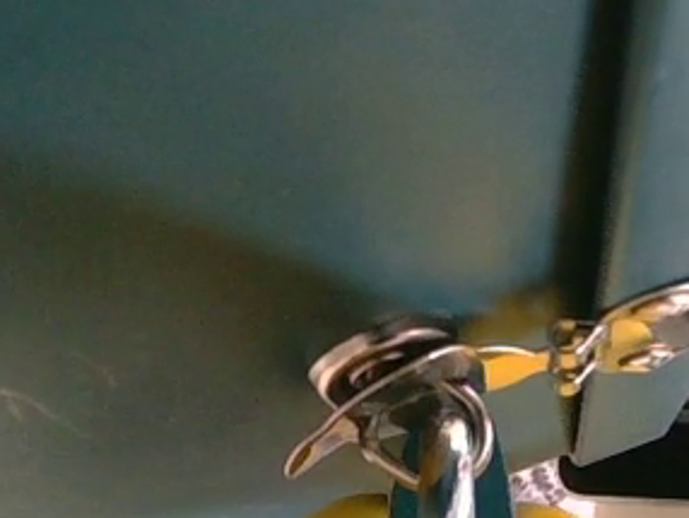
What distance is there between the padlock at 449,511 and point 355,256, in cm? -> 2.2cm
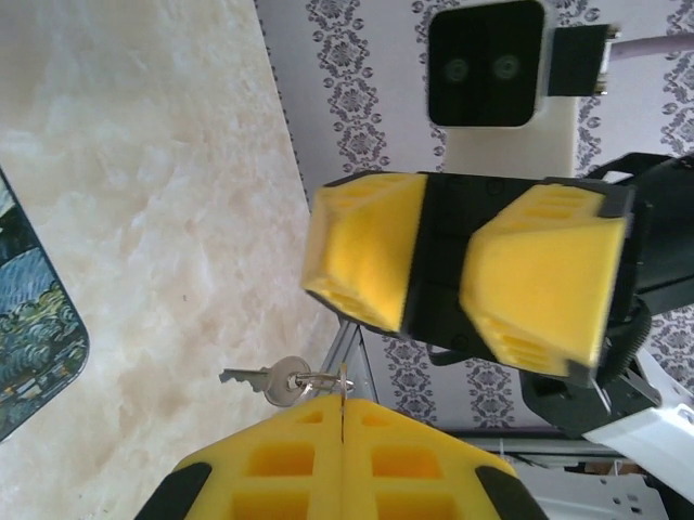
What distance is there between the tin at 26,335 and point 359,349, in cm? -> 61.1cm
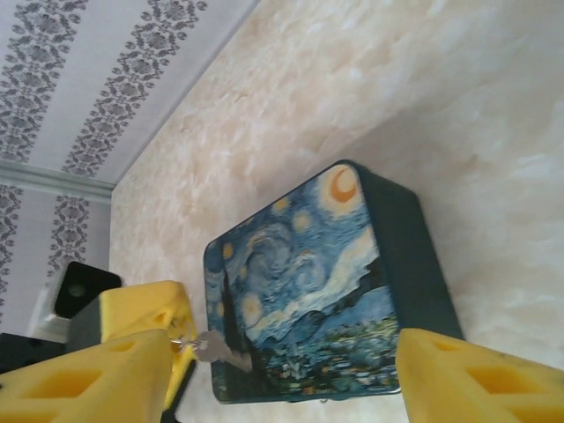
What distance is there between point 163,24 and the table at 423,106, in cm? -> 42.9cm
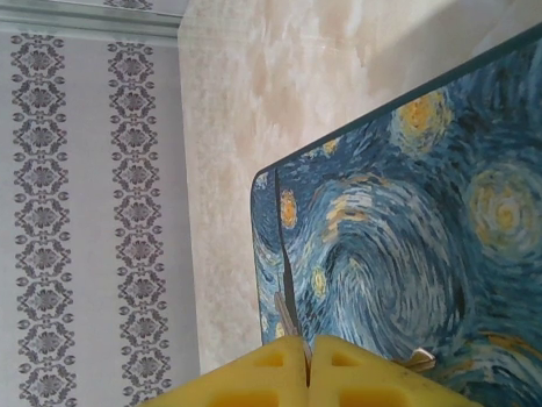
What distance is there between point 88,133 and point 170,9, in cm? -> 23.5cm
